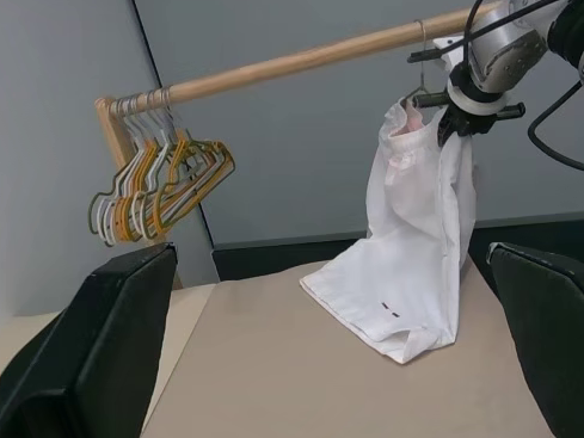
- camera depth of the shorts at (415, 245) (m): 0.66
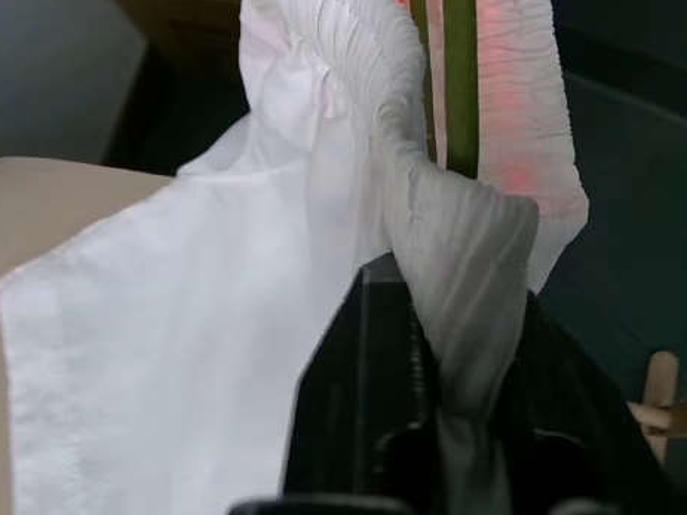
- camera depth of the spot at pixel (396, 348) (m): 0.06
